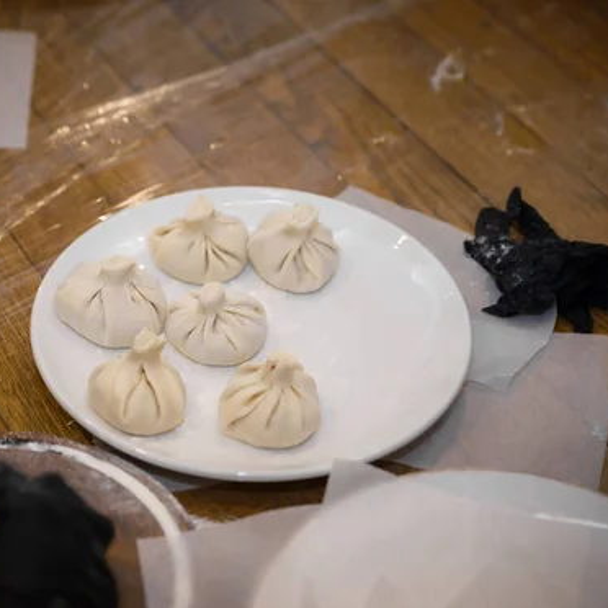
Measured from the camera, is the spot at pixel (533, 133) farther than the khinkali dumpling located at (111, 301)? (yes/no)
yes
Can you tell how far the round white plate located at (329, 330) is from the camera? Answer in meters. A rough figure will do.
Roughly 0.87 m from the viewpoint.
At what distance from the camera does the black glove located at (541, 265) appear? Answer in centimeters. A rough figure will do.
Roughly 91 cm.
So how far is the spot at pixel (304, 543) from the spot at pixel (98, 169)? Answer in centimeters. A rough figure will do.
Straight line: 37 cm.
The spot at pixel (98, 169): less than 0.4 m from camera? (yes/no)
no
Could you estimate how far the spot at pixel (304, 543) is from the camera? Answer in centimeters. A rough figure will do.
It's roughly 73 cm from the lens.
